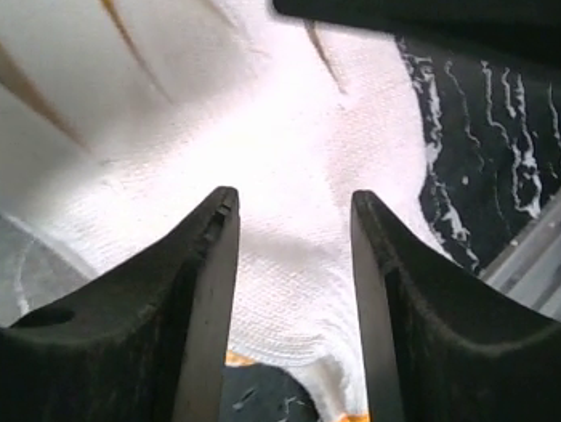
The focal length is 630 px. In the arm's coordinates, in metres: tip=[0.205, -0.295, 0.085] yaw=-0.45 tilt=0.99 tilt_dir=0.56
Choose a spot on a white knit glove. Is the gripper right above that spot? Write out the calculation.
White knit glove: at (143, 82)
Spot straight below the gripper: (183, 174)
Gap right in the picture: about -0.013 m
Gap up in the picture: about 0.028 m
Picture right, in the arm's axes = (cos(yaw), sin(yaw)) = (cos(-0.45), sin(-0.45)) = (0.900, -0.435)
Picture up, in the arm's axes = (-sin(yaw), cos(yaw)) = (0.435, 0.900)
Move = gap right * picture right + gap up * picture up = -0.013 * (0.900, -0.435) + 0.028 * (0.435, 0.900) = (0.000, 0.031) m
New position = tip + move = (0.205, -0.295) + (0.000, 0.031) = (0.205, -0.264) m
Distance to move = sqrt(0.000^2 + 0.031^2) = 0.031 m
Lined up (within 0.02 m)? 0.031 >= 0.02, so no
